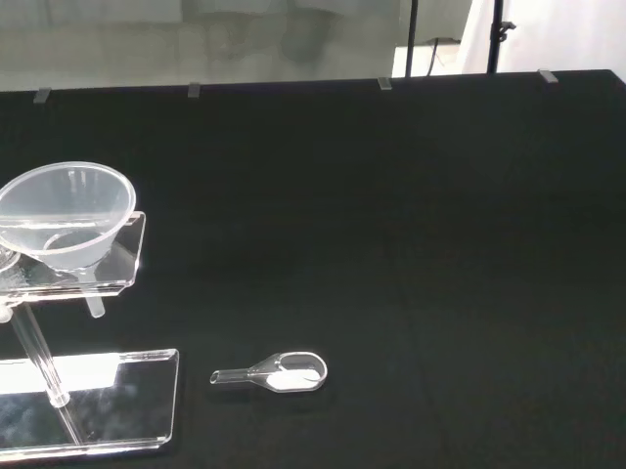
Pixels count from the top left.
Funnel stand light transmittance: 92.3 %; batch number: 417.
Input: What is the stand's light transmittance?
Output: The stand's light transmittance is 92.3 %.
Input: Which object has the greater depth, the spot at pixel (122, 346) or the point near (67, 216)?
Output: spot at pixel (122, 346)
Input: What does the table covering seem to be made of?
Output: Black fabric
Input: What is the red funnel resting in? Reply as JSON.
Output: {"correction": "The funnel is translucent and colourless, not red", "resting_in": "a clear stand"}
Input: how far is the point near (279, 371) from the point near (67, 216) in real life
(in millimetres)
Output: 236
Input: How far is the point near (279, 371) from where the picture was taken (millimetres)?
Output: 552
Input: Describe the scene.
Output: A table covered in black cloth holds a clear stand on the left with a translucent funnel resting in it. A small clear, rounded vessel with a narrow neck lies on its side on the cloth. Behind the table are a grey surface, dark poles and a bright white area.
